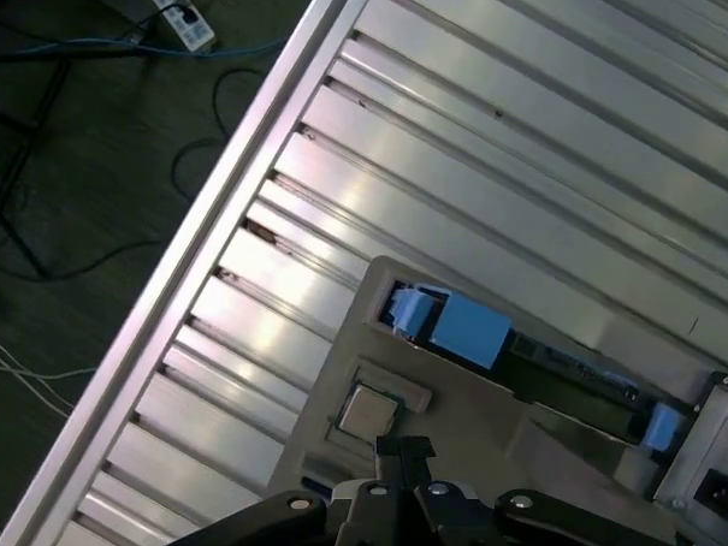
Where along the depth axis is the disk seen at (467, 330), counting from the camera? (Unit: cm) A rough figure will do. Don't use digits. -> eighteen centimetres
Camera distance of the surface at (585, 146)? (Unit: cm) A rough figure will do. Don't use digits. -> thirty-five centimetres
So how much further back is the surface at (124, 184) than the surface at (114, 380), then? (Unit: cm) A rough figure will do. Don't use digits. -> eighty-five centimetres
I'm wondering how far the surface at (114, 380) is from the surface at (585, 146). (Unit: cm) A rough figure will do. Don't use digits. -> thirty-eight centimetres
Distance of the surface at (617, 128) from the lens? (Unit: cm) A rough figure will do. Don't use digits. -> thirty-five centimetres
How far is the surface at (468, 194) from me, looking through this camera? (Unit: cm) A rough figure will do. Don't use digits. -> thirty-five centimetres
